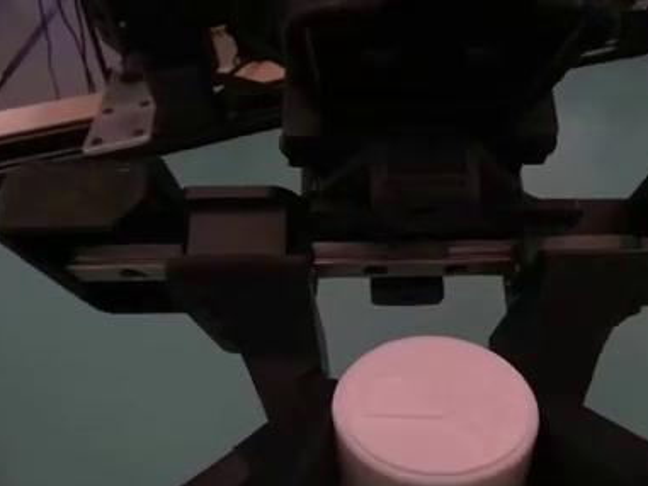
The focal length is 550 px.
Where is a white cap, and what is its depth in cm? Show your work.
Location: (432, 400)
Edge pixels: (339, 445), (531, 445)
Size in pixels = 531 - 339 = 192 px
Physical size ~ 3.0 cm
Distance from the camera = focal length * physical size / size in pixels = 550 * 3.0 / 192 = 8.6 cm
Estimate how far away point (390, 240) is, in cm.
13.1
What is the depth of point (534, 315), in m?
0.120
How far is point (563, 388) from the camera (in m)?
0.122
